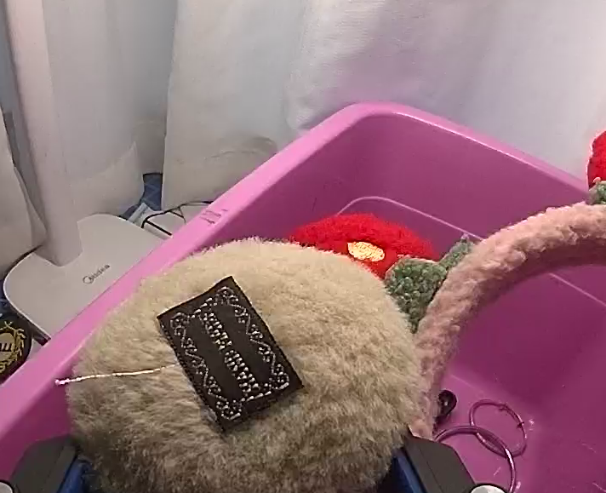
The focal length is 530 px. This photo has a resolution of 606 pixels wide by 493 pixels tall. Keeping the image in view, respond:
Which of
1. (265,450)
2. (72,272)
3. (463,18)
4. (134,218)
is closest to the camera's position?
(265,450)

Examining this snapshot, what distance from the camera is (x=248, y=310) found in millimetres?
92

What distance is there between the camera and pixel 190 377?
0.09m

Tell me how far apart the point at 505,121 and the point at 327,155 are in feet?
0.48

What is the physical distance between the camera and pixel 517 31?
32.2 centimetres

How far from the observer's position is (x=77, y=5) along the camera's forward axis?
1.120 feet

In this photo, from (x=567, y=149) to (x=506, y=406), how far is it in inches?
7.45

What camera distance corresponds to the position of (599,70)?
0.30 metres

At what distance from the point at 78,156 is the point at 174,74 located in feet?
0.36

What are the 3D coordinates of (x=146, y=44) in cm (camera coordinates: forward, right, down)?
(43.3, -13.7, -18.4)

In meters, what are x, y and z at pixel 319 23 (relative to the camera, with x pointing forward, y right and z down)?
(0.294, 0.013, -0.133)

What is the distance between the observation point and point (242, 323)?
0.09 meters

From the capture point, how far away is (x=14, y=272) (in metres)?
0.41

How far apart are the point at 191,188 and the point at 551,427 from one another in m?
0.38

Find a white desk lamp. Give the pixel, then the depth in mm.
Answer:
(72, 273), 426 mm

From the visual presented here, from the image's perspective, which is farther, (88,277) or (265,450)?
(88,277)

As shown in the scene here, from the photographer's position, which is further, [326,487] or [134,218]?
[134,218]

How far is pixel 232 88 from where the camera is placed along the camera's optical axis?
419 mm

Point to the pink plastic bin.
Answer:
(106,307)
